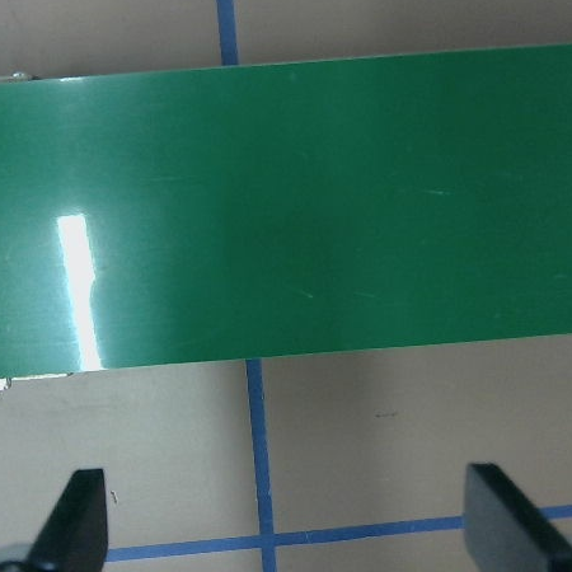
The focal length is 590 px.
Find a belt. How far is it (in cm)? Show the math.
Position in the image: (231, 216)
Opposite edges: (227, 69), (251, 356)
Span in pixels = √((251 - 227)² + (356 - 69)²) = 288 px
Actual span ≈ 14.9 cm
Depth = focal length × actual span / span in pixels = 590 × 14.9 / 288 = 30.5 cm
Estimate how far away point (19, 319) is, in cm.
31.1
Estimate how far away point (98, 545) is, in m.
0.136
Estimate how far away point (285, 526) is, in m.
0.412
